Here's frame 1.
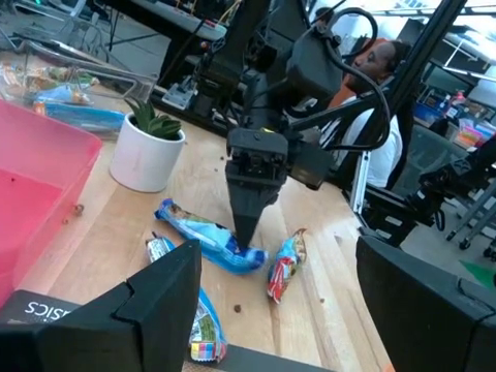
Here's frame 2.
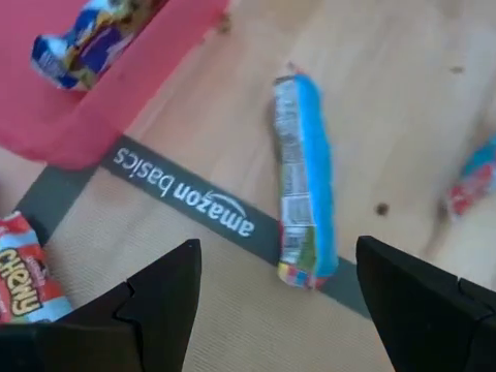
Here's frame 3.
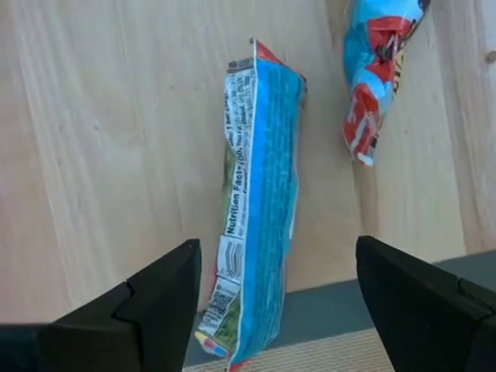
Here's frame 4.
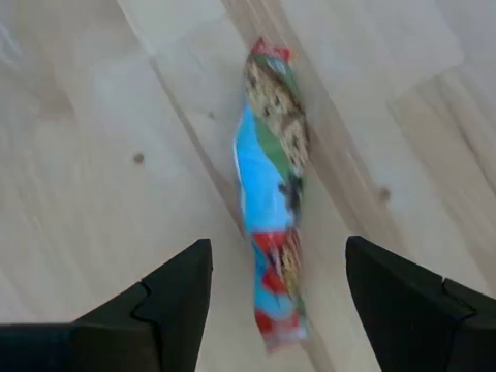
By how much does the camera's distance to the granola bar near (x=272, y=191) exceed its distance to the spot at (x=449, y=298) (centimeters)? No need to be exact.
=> 7
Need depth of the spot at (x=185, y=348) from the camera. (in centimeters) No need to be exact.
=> 8
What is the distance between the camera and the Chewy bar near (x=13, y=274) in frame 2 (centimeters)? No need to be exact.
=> 16
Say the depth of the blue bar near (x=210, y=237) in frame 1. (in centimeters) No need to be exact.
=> 36
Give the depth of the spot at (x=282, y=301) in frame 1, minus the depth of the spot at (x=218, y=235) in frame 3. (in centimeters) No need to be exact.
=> 19
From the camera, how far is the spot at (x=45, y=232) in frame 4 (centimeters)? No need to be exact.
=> 17
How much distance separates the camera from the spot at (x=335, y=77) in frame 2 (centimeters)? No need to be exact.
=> 23
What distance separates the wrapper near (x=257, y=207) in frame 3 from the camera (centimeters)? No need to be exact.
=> 13
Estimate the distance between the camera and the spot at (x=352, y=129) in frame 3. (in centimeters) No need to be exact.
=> 13
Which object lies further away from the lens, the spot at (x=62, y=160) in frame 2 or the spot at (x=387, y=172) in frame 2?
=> spot at (x=387, y=172) in frame 2
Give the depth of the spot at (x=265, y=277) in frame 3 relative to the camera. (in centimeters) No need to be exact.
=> 14
